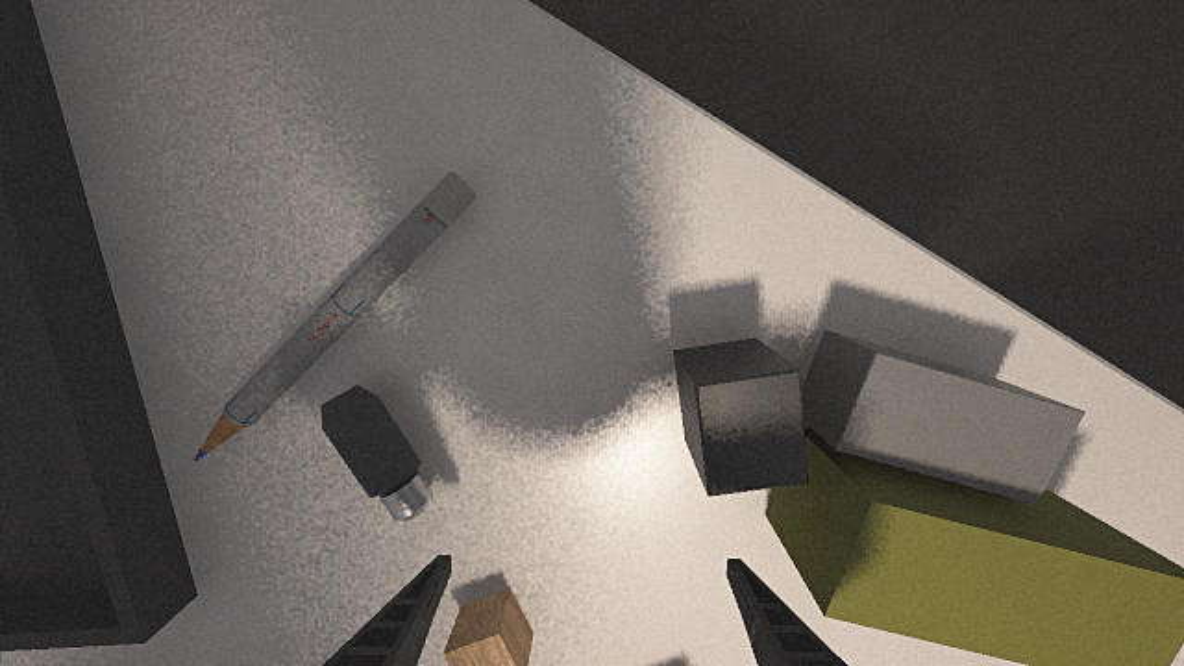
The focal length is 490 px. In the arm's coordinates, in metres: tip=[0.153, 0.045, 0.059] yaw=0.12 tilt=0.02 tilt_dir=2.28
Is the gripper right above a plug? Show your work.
Plug: pixel (376, 452)
Going straight down, the gripper lands at: (590, 511)
Gap right in the picture ~ -0.070 m
Gap up in the picture ~ 0.032 m
Picture right, in the arm's axes = (cos(yaw), sin(yaw)) = (cos(0.12), sin(0.12)) = (0.993, 0.120)
Picture up, in the arm's axes = (-sin(yaw), cos(yaw)) = (-0.120, 0.993)
Move = gap right * picture right + gap up * picture up = -0.070 * (0.993, 0.120) + 0.032 * (-0.120, 0.993) = (-0.073, 0.023) m
New position = tip + move = (0.153, 0.045) + (-0.073, 0.023) = (0.080, 0.068) m
Length of the move = sqrt((-0.073)**2 + 0.023**2) = 0.077 m
Lined up (within 0.02 m)? 0.077 >= 0.02, so no
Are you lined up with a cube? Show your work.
Cube: pixel (491, 633)
Going straight down, the gripper lands at: (590, 511)
Gap right in the picture ~ -0.034 m
Gap up in the picture ~ -0.035 m
Picture right, in the arm's axes = (cos(yaw), sin(yaw)) = (cos(0.12), sin(0.12)) = (0.993, 0.120)
Picture up, in the arm's axes = (-sin(yaw), cos(yaw)) = (-0.120, 0.993)
Move = gap right * picture right + gap up * picture up = -0.034 * (0.993, 0.120) + (-0.035) * (-0.120, 0.993) = (-0.030, -0.039) m
New position = tip + move = (0.153, 0.045) + (-0.030, -0.039) = (0.123, 0.006) m
Length of the move = sqrt((-0.030)**2 + (-0.039)**2) = 0.049 m
Lined up (within 0.02 m)? 0.049 >= 0.02, so no
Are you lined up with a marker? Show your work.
Marker: pixel (343, 308)
Going straight down, the gripper lands at: (590, 511)
Gap right in the picture ~ -0.080 m
Gap up in the picture ~ 0.077 m
Picture right, in the arm's axes = (cos(yaw), sin(yaw)) = (cos(0.12), sin(0.12)) = (0.993, 0.120)
Picture up, in the arm's axes = (-sin(yaw), cos(yaw)) = (-0.120, 0.993)
Move = gap right * picture right + gap up * picture up = -0.080 * (0.993, 0.120) + 0.077 * (-0.120, 0.993) = (-0.089, 0.067) m
New position = tip + move = (0.153, 0.045) + (-0.089, 0.067) = (0.064, 0.112) m
Length of the move = sqrt((-0.089)**2 + 0.067**2) = 0.111 m
Lined up (within 0.02 m)? 0.111 >= 0.02, so no
